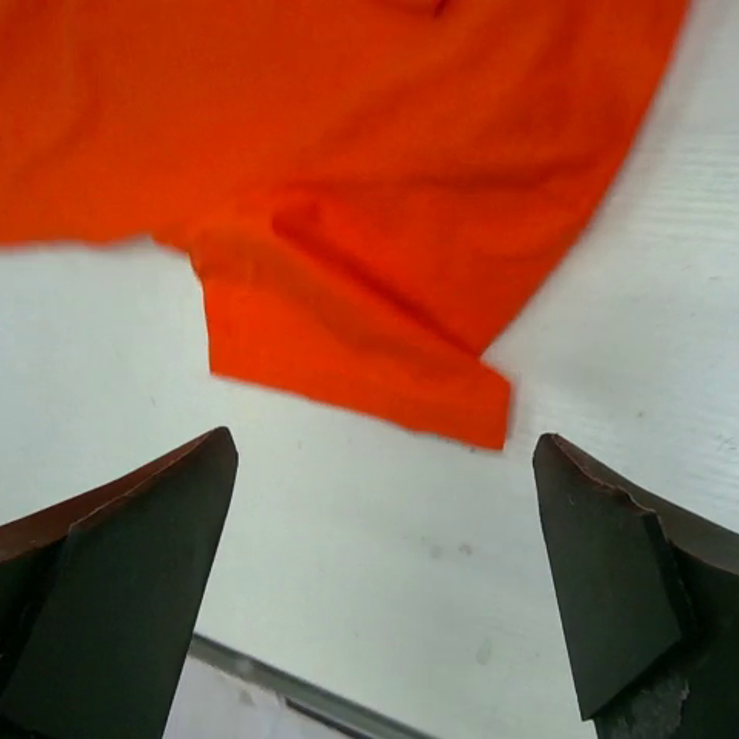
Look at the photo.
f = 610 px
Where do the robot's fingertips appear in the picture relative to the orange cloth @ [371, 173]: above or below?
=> Below
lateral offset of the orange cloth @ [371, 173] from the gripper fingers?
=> Left: 1.1 cm
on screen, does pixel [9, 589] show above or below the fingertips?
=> Below
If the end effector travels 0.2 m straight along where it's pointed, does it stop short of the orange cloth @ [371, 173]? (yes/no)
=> No
